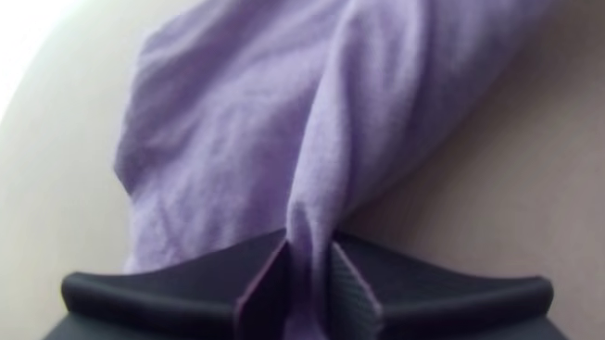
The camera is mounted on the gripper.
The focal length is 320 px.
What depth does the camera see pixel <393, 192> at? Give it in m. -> Roughly 0.122 m.
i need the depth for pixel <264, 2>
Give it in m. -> Depth: 0.145 m.
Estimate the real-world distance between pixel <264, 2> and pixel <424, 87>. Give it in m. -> I'd say 0.094 m.
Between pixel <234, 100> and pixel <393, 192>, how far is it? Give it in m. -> Around 0.078 m.
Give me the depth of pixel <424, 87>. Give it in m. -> Estimated at 0.102 m.
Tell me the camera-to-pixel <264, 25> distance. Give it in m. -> Looks like 0.143 m.
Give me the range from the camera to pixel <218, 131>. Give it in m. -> 0.136 m, roughly.
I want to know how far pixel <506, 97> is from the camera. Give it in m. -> Close to 0.116 m.
